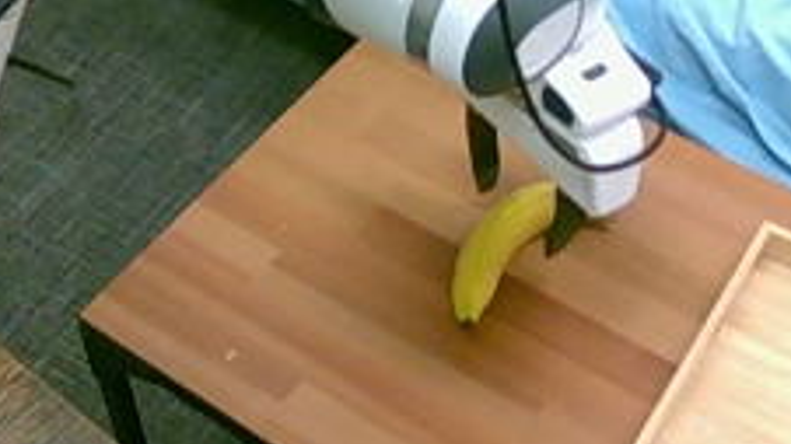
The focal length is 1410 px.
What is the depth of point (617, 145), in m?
0.986
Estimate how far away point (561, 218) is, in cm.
108.3
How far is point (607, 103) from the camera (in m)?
0.968
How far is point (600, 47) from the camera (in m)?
0.991
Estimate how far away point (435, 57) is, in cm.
88.9
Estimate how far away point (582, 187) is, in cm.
102.2
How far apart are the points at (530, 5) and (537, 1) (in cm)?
0.6
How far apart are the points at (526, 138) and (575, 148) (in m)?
0.057
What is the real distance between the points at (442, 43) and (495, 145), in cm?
28.0
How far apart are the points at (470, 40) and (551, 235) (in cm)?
29.1
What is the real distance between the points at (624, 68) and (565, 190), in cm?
12.1
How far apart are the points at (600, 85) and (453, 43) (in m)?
0.148
